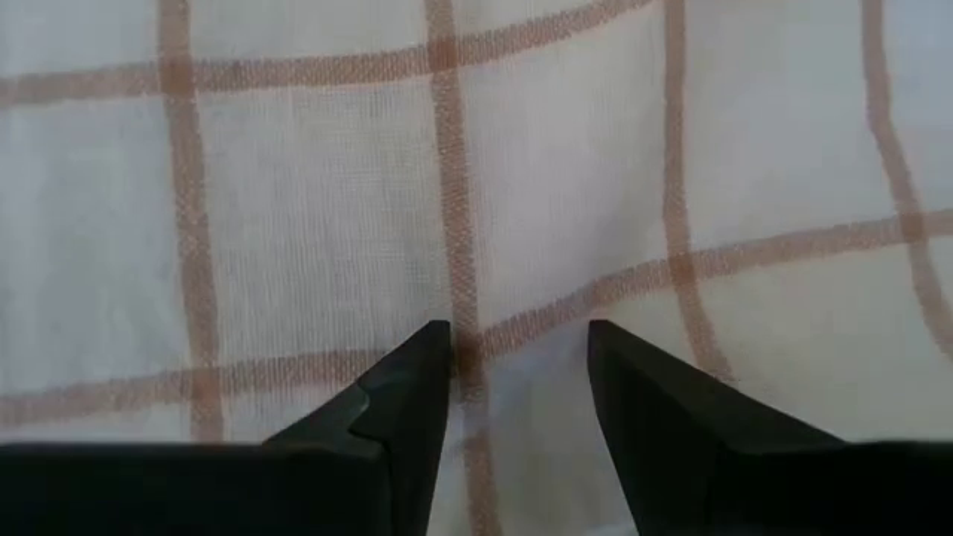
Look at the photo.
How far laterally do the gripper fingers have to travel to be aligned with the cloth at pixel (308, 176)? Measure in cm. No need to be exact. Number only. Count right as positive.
-5

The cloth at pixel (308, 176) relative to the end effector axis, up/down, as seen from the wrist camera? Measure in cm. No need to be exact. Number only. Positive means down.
-4

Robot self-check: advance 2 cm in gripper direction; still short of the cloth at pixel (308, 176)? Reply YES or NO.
NO.

